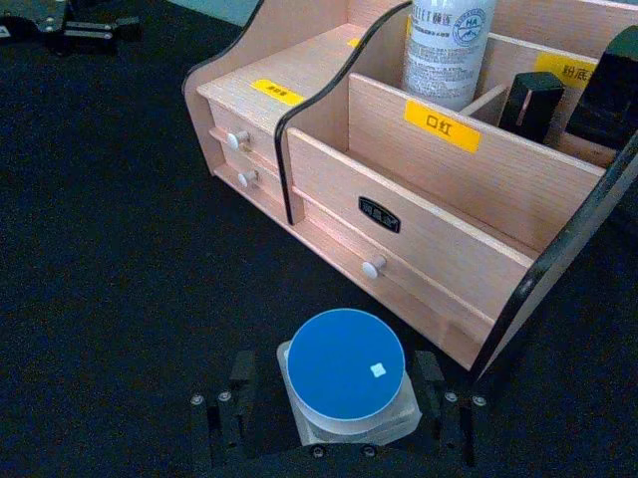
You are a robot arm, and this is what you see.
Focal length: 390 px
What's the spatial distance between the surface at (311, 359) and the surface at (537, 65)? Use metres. 0.208 metres
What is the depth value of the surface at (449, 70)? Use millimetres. 223 millimetres
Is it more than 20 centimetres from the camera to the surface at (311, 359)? no
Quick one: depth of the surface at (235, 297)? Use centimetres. 27.3 centimetres
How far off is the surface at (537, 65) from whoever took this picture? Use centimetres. 22.5 centimetres
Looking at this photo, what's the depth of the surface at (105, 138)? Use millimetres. 420 millimetres
